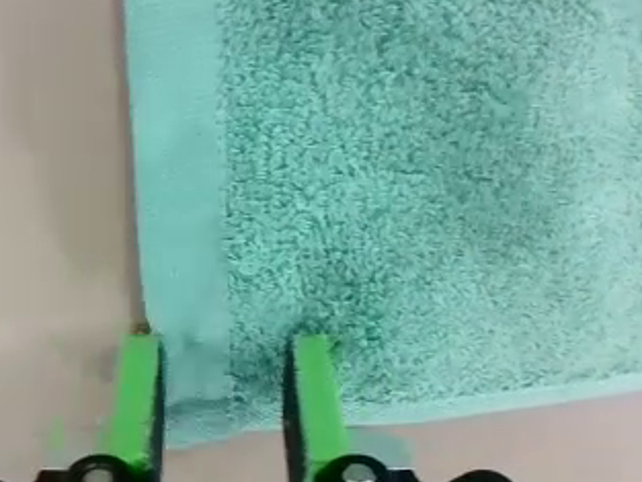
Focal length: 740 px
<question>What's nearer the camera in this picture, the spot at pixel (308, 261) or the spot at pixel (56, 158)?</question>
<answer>the spot at pixel (56, 158)</answer>
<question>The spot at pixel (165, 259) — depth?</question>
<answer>147 millimeters</answer>
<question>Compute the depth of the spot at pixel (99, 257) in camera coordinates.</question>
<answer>144 millimeters</answer>
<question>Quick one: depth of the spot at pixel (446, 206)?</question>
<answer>155 millimeters</answer>
